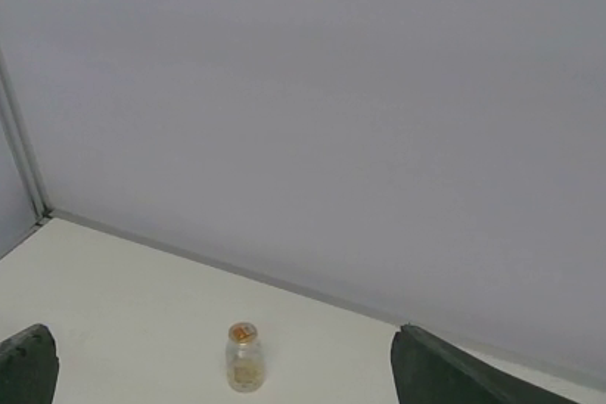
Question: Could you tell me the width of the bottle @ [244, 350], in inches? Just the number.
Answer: 2.0

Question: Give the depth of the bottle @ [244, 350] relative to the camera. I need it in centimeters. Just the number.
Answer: 75.4

